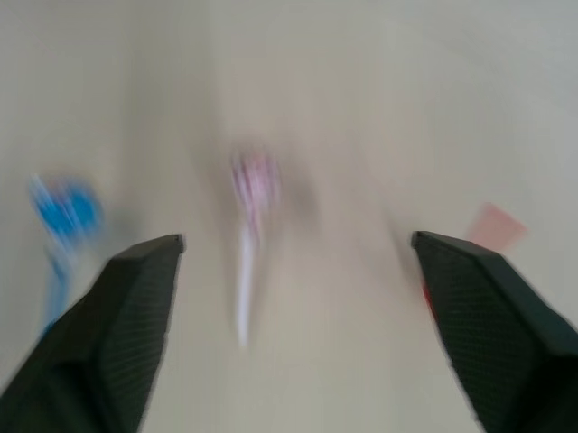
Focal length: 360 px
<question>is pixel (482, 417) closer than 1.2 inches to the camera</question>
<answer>nope</answer>
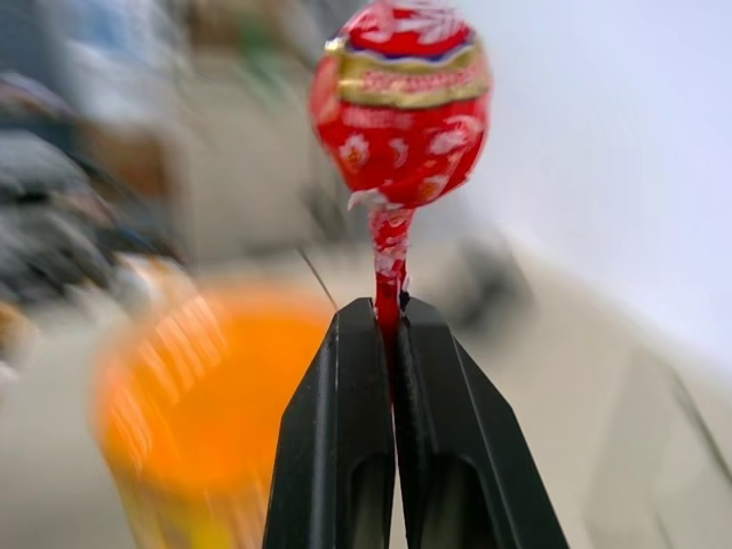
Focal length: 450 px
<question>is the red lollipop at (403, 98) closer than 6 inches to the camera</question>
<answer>yep</answer>
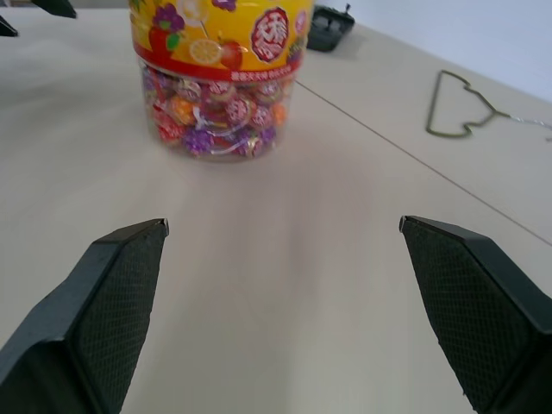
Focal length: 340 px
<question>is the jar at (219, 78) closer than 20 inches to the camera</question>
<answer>yep</answer>
